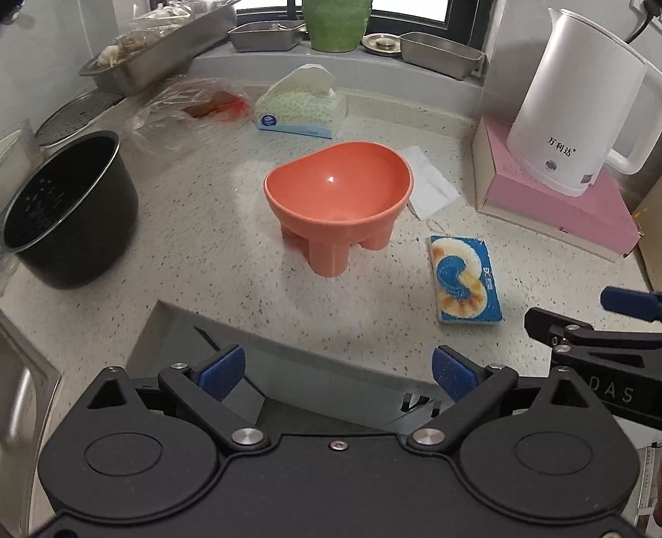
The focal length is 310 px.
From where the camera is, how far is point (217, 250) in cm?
32.2

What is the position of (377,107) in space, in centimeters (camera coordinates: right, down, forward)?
(6.8, -27.9, 46.6)

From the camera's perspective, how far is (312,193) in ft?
1.03

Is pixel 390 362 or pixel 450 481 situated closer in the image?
pixel 450 481

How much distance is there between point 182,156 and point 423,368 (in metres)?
0.45

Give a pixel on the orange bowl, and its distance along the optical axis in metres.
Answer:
[337,186], 0.321 metres

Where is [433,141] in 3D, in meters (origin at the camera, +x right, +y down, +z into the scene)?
(0.158, -0.215, 0.459)

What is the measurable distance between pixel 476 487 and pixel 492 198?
0.37 meters

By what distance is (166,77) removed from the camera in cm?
43.0

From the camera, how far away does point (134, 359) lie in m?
0.25

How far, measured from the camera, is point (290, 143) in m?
0.44

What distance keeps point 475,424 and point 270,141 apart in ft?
1.53

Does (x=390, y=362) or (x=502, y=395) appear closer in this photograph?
(x=502, y=395)

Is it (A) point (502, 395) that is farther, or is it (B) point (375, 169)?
(B) point (375, 169)

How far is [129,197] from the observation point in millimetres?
307

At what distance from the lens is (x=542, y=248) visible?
1.135 ft

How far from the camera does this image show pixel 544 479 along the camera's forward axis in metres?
0.04

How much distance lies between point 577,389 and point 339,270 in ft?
0.83
